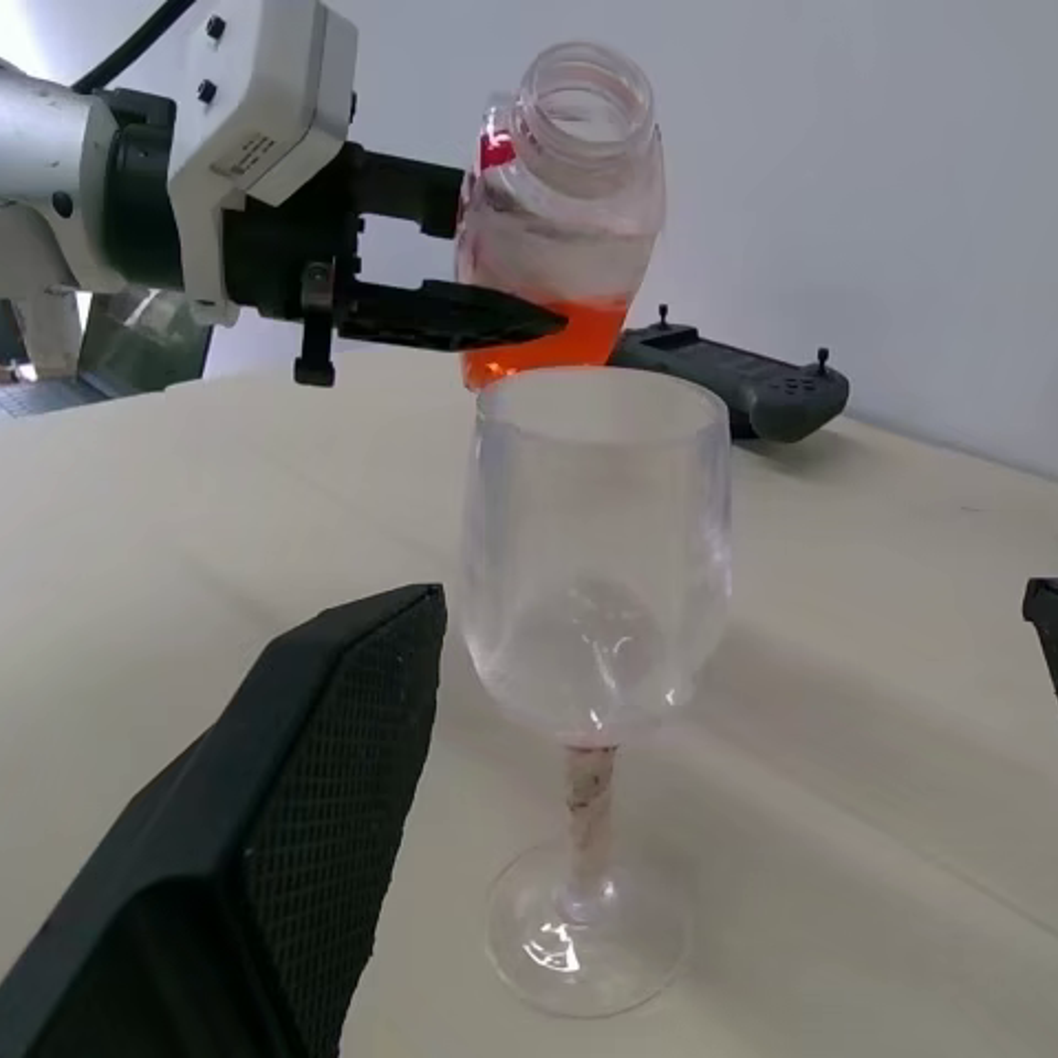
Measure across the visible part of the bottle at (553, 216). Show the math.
Physical size ≈ 6.2 cm
Edge pixels: (461, 216), (662, 216)
Size in pixels = 662 − 461 = 201 px
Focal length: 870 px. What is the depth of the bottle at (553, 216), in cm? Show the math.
Distance from the camera = focal length × physical size / size in pixels = 870 × 6.2 / 201 = 26.8 cm
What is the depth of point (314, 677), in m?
0.071
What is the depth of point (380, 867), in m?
0.079
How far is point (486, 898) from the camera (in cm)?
27.0
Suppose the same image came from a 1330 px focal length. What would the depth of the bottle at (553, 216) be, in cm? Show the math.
Distance from the camera = focal length × physical size / size in pixels = 1330 × 6.2 / 201 = 41.0 cm
